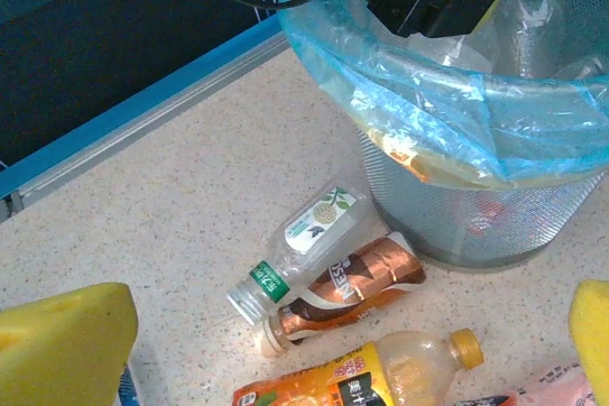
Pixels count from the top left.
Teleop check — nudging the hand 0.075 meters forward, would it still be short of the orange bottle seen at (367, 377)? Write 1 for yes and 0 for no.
1
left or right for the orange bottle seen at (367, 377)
Right
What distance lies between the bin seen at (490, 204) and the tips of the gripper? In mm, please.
248 millimeters
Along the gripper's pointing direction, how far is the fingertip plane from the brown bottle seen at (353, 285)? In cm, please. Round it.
22 centimeters
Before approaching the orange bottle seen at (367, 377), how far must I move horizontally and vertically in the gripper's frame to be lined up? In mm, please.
Right by 15 millimeters / down by 237 millimeters
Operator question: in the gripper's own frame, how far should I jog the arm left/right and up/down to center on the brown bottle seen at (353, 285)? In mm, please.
Right by 5 millimeters / down by 211 millimeters
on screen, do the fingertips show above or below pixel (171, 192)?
Below
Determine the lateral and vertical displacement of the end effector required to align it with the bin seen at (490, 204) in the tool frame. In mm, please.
Right by 103 millimeters / down by 110 millimeters
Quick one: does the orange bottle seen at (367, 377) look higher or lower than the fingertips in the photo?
Lower
